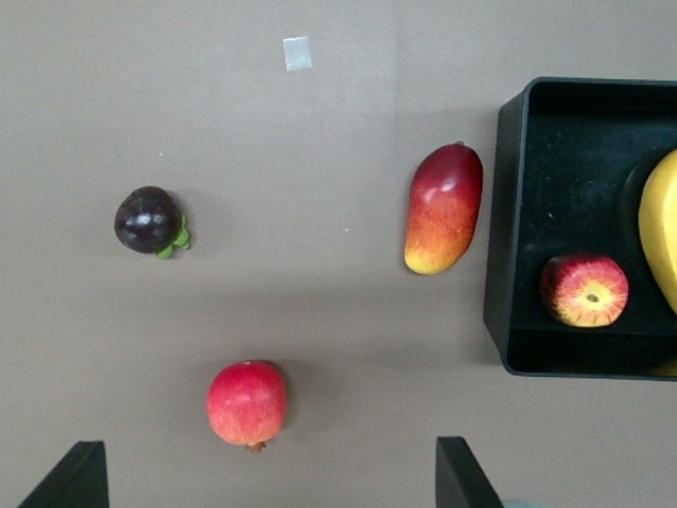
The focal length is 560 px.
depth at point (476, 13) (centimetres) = 51.5
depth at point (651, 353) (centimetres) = 51.8
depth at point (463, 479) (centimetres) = 12.8
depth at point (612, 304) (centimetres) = 49.5
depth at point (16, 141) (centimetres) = 52.6
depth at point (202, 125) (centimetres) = 52.6
